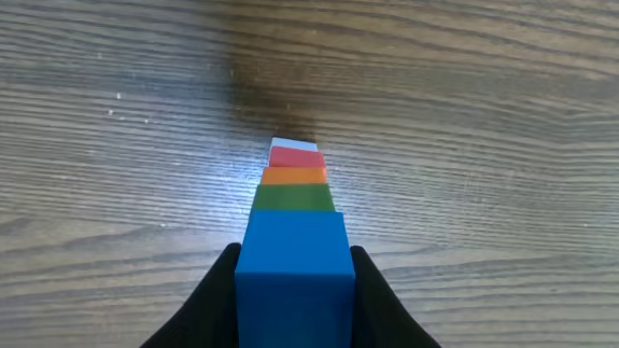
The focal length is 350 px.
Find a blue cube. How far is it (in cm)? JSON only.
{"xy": [295, 277], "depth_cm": 7.4}
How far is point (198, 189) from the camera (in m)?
0.211
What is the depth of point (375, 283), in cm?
7.4
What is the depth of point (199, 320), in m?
0.063
